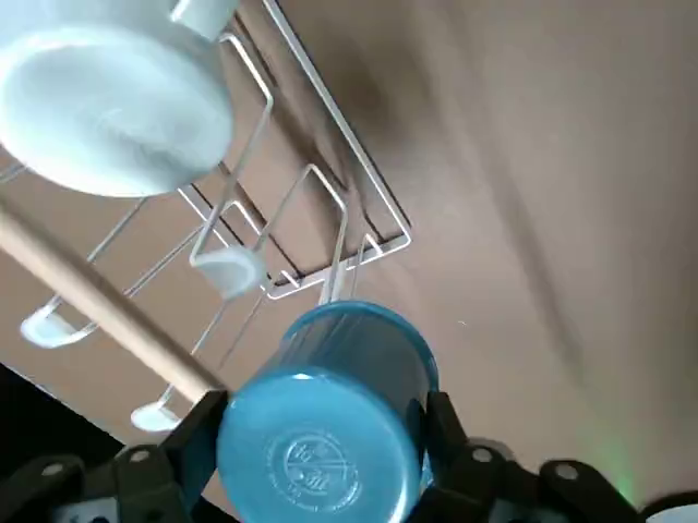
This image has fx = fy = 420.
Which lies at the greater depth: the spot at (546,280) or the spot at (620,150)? The spot at (546,280).
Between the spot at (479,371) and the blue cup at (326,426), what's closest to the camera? The blue cup at (326,426).
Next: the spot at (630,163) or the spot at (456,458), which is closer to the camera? The spot at (456,458).
